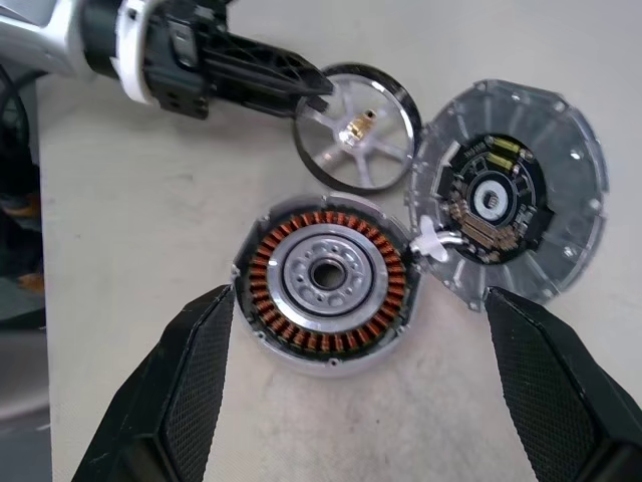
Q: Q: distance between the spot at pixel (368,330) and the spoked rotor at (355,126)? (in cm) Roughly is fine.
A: 13 cm.
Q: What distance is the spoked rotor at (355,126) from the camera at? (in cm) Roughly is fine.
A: 24 cm.
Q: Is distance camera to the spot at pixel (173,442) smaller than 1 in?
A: No.
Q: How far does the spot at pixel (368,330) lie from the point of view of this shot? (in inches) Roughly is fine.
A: 7 in.
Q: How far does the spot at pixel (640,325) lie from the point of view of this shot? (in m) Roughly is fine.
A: 0.20 m.
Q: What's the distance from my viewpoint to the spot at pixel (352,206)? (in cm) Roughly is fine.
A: 21 cm.
